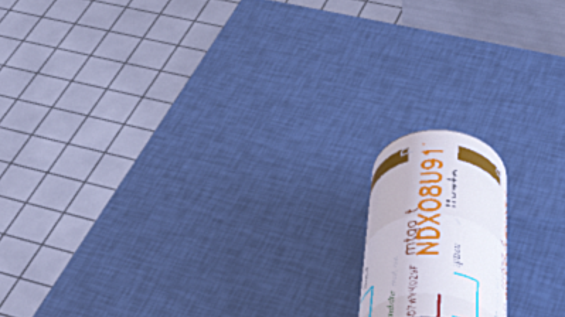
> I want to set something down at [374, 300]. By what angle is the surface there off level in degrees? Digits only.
50
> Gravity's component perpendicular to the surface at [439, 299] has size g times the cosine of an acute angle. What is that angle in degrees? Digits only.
7
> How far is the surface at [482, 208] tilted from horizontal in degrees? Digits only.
41
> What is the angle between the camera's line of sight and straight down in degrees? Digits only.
45
